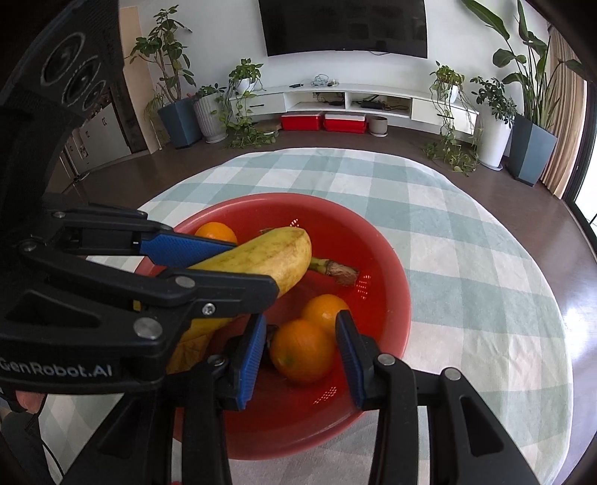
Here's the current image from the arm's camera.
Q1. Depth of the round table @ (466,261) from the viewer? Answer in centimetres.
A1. ~18.9 cm

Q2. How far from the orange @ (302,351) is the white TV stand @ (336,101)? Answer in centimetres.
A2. ~209.2 cm

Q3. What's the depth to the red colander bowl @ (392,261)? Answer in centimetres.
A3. ~13.3 cm

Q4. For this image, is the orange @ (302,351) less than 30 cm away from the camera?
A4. yes

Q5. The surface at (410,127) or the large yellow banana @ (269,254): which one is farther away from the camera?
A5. the surface at (410,127)

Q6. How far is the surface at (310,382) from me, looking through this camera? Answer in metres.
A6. ~0.121 m

